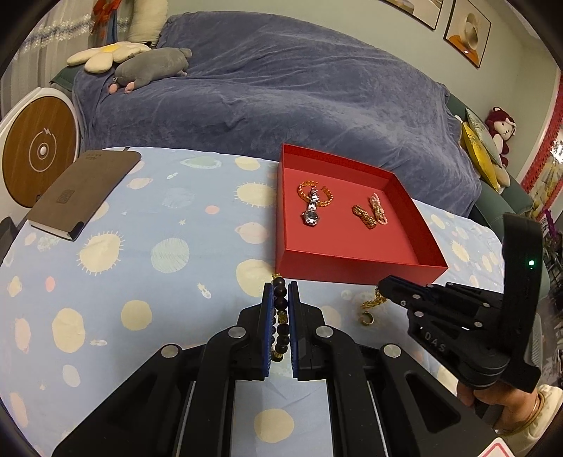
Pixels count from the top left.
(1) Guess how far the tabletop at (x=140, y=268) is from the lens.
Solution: 20 cm.
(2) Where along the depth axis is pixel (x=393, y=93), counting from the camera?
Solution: 100 cm.
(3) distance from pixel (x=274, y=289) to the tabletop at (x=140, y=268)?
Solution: 17 cm.
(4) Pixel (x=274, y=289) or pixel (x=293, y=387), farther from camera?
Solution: Pixel (x=293, y=387).
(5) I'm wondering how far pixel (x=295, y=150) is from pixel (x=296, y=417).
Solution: 39 cm.
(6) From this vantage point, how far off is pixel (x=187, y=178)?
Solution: 32 cm.
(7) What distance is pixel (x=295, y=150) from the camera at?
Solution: 37 cm.
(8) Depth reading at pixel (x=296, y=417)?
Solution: 14 cm.
